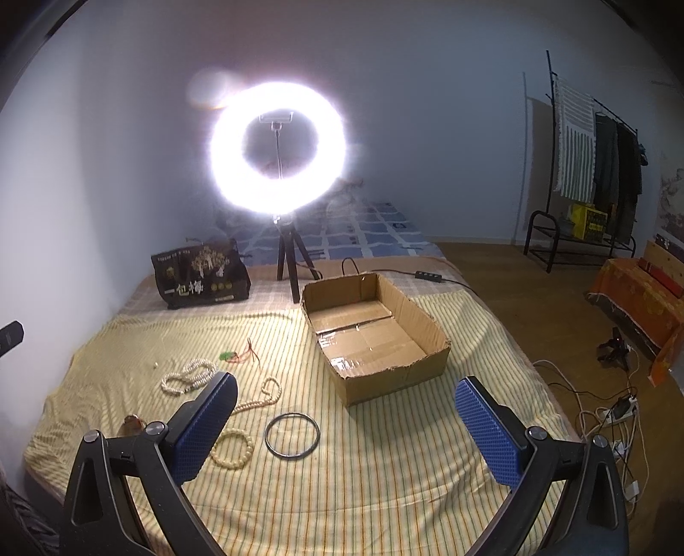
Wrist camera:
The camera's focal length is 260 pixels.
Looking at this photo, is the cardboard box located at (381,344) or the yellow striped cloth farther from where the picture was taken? cardboard box
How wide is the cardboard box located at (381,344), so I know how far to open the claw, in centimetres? 18.0
